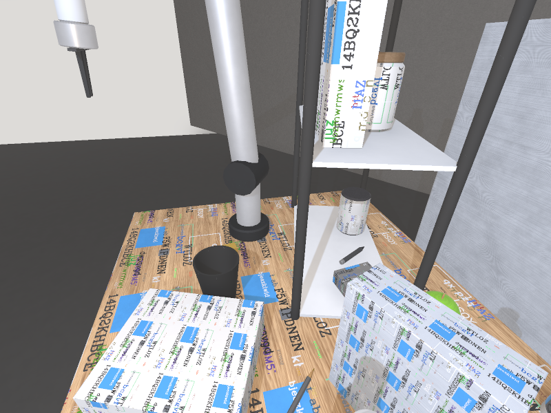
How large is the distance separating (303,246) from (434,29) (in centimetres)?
266.6

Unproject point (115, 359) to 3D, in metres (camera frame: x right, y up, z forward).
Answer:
(-0.218, -0.209, 0.379)

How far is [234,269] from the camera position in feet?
1.60

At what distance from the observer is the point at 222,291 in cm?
49.5

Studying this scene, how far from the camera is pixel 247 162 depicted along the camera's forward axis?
626mm

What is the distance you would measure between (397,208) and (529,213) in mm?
1796

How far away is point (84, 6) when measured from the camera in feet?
2.04

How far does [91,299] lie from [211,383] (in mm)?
1572

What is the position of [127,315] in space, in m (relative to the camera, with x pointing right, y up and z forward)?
(-0.275, -0.203, 0.516)

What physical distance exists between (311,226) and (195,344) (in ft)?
1.47

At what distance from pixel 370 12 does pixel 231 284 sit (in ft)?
1.49

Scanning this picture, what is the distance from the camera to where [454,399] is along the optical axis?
24.6 centimetres

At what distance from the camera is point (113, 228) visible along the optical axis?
2.17 metres

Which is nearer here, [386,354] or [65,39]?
[386,354]

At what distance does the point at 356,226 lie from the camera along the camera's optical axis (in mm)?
715

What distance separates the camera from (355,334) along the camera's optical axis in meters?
0.34

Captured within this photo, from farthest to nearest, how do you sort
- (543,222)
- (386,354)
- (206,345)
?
1. (543,222)
2. (206,345)
3. (386,354)

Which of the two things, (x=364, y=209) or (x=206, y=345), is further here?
(x=364, y=209)

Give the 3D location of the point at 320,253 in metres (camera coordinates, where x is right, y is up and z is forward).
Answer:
(0.108, -0.113, 0.667)

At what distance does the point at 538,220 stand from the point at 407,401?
2.424 feet

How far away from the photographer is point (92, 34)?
2.110ft

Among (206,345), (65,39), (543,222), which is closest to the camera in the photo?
(206,345)

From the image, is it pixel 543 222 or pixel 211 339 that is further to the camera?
pixel 543 222
